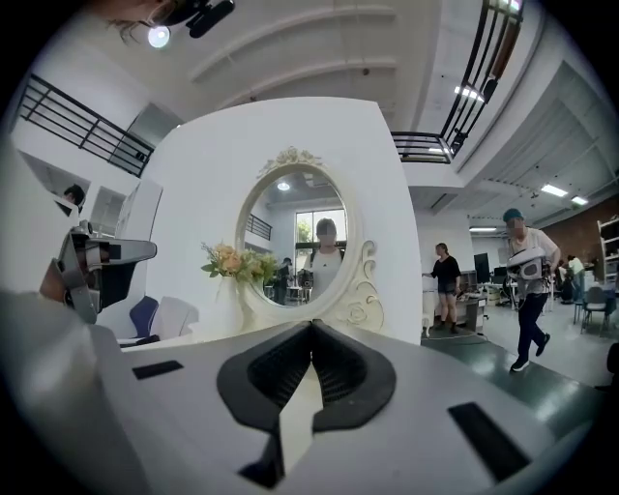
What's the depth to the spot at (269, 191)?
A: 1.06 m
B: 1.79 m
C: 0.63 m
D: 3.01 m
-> C
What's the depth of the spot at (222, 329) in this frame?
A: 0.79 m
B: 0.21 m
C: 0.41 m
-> C
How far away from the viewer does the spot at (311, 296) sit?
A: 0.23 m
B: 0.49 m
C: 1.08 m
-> B
